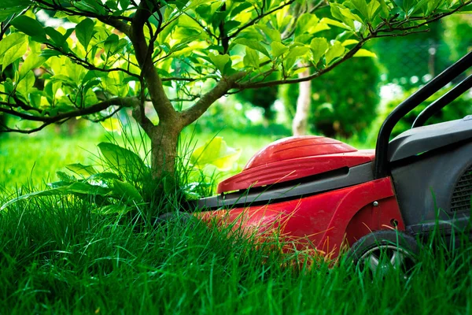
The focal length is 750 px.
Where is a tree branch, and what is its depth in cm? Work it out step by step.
Position in the image: (210, 98)
Edges: (183, 120), (245, 72)
Apparent size = √((245 - 183)² + (120 - 72)²) = 78 px
Actual size ≈ 19.8 cm
Distance = focal length · actual size / apparent size = 750 · 19.8 / 78 = 190.4 cm
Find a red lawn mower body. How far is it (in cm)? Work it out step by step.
Position in the image: (318, 208)
Edges: (220, 183), (398, 208)
Apparent size = √((398 - 220)² + (208 - 183)²) = 180 px
Actual size ≈ 38.8 cm
Distance = focal length · actual size / apparent size = 750 · 38.8 / 180 = 161.7 cm
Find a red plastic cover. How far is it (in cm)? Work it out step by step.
Position in the image: (295, 162)
Edges: (219, 183), (372, 150)
Apparent size = √((372 - 219)² + (183 - 150)²) = 157 px
Actual size ≈ 34.9 cm
Distance = focal length · actual size / apparent size = 750 · 34.9 / 157 = 166.7 cm
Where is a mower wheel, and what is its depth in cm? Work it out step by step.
Position in the image: (385, 253)
Edges: (348, 253), (418, 252)
Apparent size = √((418 - 348)² + (253 - 252)²) = 70 px
Actual size ≈ 14.1 cm
Distance = focal length · actual size / apparent size = 750 · 14.1 / 70 = 151.1 cm
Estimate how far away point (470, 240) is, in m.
1.482
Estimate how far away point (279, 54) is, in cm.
168.9
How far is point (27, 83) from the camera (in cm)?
181.6
